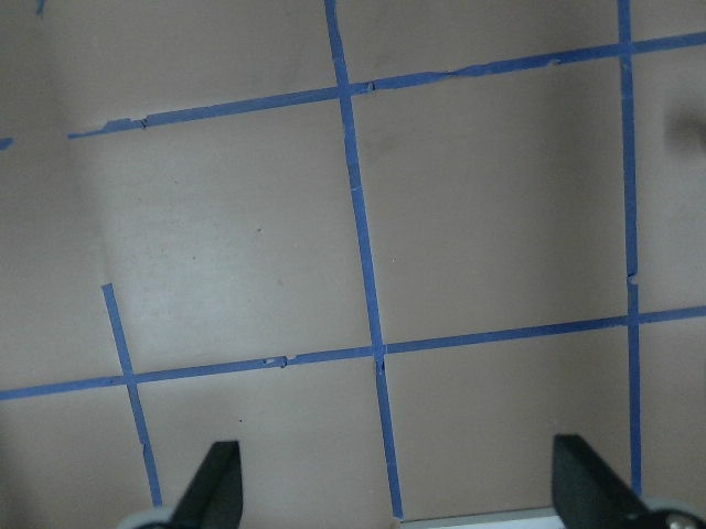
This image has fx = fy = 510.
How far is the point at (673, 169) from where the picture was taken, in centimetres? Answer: That's 44.2 centimetres.
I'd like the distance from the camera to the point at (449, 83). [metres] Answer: Estimated at 0.431 metres.
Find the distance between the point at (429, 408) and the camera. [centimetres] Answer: It's about 50.0 centimetres away.
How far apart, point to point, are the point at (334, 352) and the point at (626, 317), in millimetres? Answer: I'd say 273 millimetres.
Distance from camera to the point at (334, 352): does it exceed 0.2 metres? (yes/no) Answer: Yes
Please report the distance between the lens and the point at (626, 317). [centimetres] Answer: 47.4 centimetres from the camera.
